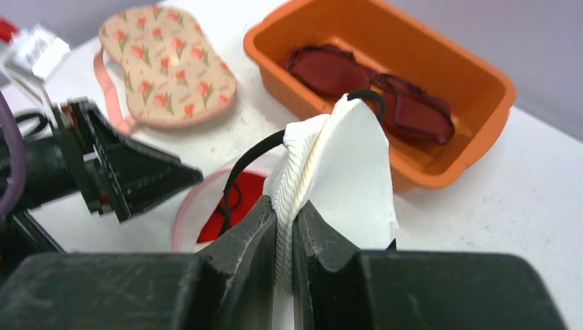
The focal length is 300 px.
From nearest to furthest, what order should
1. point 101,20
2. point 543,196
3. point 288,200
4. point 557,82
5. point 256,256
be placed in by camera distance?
point 256,256
point 288,200
point 543,196
point 557,82
point 101,20

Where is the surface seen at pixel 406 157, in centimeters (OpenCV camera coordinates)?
(19.9, -1.3, 50.6)

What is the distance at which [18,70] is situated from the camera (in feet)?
0.721

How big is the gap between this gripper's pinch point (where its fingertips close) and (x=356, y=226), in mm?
52

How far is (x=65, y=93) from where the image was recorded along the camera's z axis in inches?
20.42

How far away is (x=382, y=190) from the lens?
0.595 feet

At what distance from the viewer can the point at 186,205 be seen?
1.135 ft

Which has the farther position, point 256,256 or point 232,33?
point 232,33

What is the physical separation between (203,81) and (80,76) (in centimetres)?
24.7

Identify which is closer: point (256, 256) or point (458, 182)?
point (256, 256)

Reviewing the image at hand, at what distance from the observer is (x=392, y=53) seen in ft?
1.874

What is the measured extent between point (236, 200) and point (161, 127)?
178 millimetres

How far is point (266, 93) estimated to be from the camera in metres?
0.554

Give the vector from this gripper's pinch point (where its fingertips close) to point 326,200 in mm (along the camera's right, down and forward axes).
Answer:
(22, 0, 2)

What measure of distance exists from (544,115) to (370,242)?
62.8cm

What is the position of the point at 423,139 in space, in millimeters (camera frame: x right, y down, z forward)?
(233, -43, 515)

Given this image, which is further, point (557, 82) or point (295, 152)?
point (557, 82)

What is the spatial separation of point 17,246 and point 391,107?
0.593 metres

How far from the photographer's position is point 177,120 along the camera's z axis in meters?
0.459

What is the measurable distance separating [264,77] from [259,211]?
16.61 inches

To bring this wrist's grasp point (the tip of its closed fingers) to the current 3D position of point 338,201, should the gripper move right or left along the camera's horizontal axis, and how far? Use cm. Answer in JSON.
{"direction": "right", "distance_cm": 2.9}

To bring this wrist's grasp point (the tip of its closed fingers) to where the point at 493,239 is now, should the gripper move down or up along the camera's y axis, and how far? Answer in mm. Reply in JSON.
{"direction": "down", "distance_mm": 96}

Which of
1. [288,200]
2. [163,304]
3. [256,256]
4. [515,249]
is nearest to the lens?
[163,304]

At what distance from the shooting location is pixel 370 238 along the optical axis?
184 mm

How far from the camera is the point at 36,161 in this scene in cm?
23.4

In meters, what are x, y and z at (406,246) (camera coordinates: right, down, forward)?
(0.172, 0.120, 0.435)

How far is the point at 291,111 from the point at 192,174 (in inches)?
10.77
